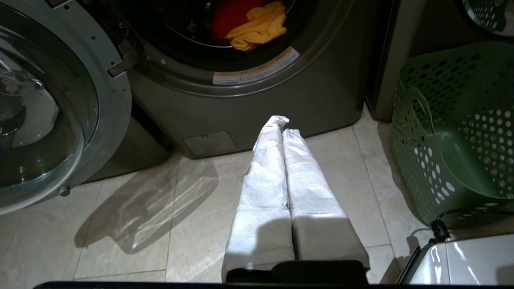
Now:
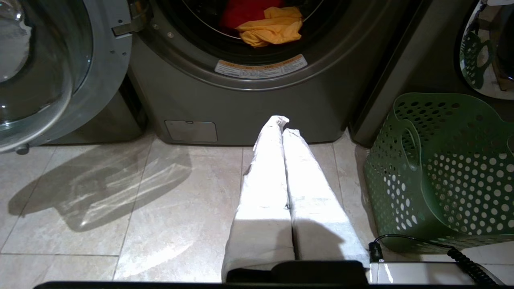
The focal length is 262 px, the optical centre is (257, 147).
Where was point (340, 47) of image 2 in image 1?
[327, 29]
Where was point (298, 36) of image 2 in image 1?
[283, 29]
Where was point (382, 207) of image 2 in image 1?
[414, 183]
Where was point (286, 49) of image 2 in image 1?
[275, 45]
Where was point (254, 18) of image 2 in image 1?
[239, 24]
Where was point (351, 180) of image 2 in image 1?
[378, 160]
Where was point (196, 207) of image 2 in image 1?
[227, 215]
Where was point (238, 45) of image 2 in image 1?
[230, 54]
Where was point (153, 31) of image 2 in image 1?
[147, 62]
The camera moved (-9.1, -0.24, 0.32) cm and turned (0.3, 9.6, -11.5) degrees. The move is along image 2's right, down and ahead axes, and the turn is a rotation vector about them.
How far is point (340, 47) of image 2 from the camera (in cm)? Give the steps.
Same point in image 1: (327, 29)
Lens distortion: small
Without the rotation = (327, 29) rotated by (-0.3, -9.6, 11.5) degrees = (303, 46)
Disparity in x = 303 − 340 = -37 px
Pixels from centre = 303 − 257 = 46 px
Depth = (focal length × move right − pixels from centre × move ahead) ÷ disparity = (262 × (-9.1) − 46 × 0.32) ÷ (-37) = (-2384.2 − 14.72) ÷ (-37) = -2398.92 ÷ (-37) = 64.8 cm
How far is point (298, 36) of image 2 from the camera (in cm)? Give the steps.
Same point in image 1: (283, 29)
Lens distortion: small
Without the rotation = (283, 29) rotated by (-0.3, -9.6, 11.5) degrees = (262, 35)
Disparity in x = 262 − 298 = -36 px
Pixels from centre = 262 − 257 = 5 px
Depth = (focal length × move right − pixels from centre × move ahead) ÷ disparity = (262 × (-9.1) − 5 × 0.32) ÷ (-36) = (-2384.2 − 1.6) ÷ (-36) = -2385.8 ÷ (-36) = 66.3 cm
